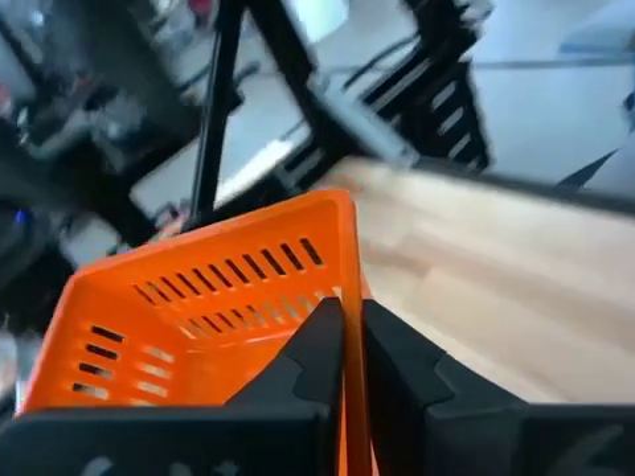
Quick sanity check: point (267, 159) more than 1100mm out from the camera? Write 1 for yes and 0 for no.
0
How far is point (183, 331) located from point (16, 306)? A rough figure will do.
~291mm
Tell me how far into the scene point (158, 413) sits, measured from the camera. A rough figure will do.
~35mm
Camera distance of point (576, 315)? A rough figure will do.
~261mm
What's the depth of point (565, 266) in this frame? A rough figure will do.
~289mm
